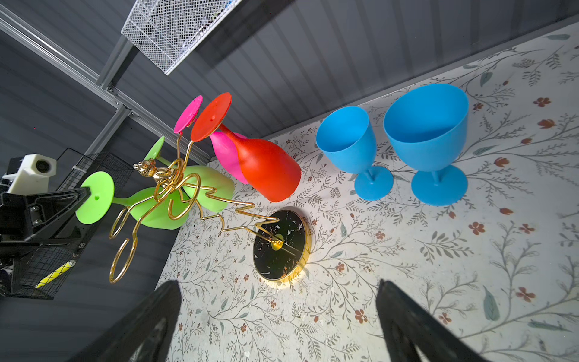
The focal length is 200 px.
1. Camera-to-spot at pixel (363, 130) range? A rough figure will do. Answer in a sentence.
From the viewpoint of this photo, the spot at pixel (363, 130) is 34 centimeters away.
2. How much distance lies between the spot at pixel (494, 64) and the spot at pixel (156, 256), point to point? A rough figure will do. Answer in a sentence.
The 3D distance between the spot at pixel (494, 64) and the spot at pixel (156, 256) comes to 111 centimeters.
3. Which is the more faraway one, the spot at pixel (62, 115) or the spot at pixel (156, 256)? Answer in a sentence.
Of the spot at pixel (62, 115) and the spot at pixel (156, 256), the one with the larger depth is the spot at pixel (156, 256).
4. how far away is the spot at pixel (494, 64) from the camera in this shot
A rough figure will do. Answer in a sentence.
Along the camera's viewing axis, the spot at pixel (494, 64) is 38 centimeters out.
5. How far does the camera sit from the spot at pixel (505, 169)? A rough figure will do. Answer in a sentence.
The spot at pixel (505, 169) is at a depth of 30 centimeters.
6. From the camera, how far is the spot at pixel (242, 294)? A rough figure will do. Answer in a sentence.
The spot at pixel (242, 294) is at a depth of 49 centimeters.
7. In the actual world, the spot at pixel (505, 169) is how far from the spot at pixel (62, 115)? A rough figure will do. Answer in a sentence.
The actual distance between the spot at pixel (505, 169) and the spot at pixel (62, 115) is close to 111 centimeters.
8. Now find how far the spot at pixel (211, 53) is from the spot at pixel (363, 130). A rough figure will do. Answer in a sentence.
The segment joining the spot at pixel (363, 130) and the spot at pixel (211, 53) has a length of 46 centimeters.
